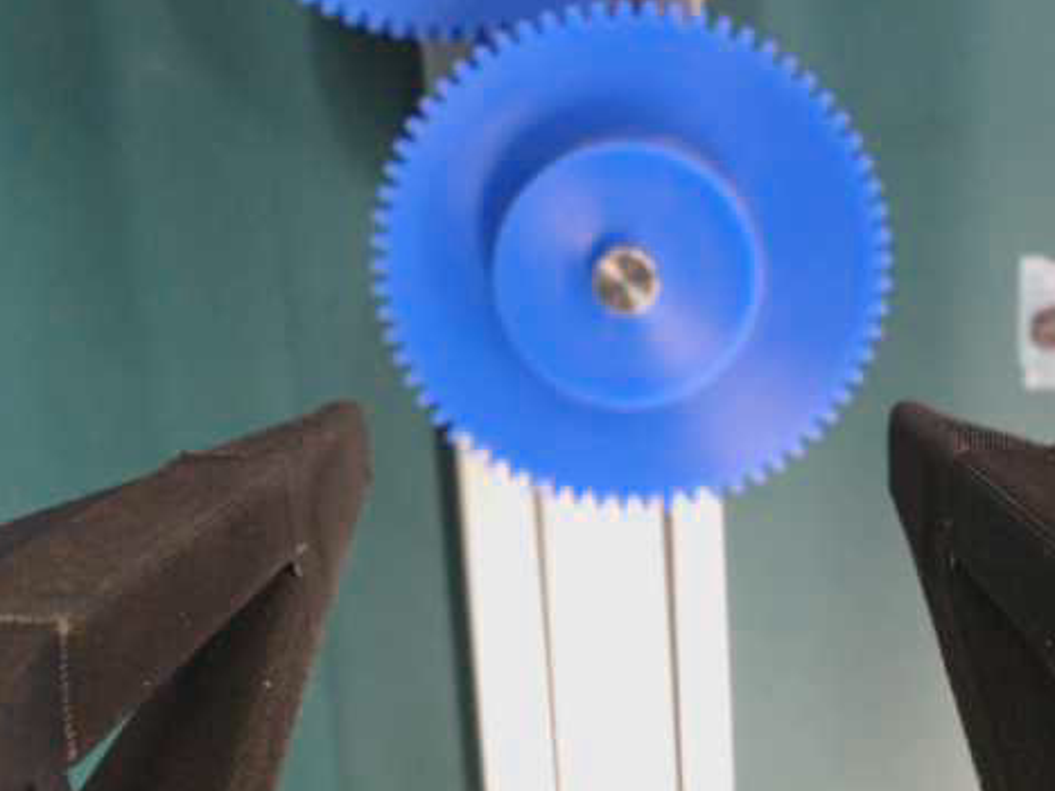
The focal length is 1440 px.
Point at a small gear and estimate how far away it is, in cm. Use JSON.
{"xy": [635, 256], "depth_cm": 26.4}
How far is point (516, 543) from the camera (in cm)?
33.3
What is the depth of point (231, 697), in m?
0.135
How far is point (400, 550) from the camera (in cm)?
36.5
